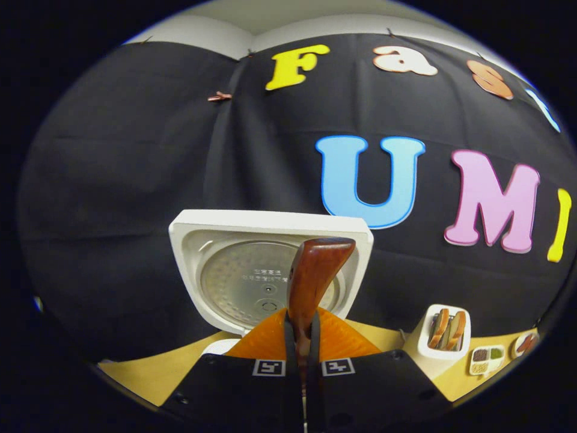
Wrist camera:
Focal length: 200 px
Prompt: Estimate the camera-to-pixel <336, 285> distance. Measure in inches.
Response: 8.3 inches.

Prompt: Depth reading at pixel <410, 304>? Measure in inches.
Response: 18.4 inches.

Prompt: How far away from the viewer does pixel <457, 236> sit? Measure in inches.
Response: 15.2 inches.

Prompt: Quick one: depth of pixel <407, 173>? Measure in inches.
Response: 17.8 inches.

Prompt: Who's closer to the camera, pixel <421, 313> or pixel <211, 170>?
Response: Pixel <421, 313>.

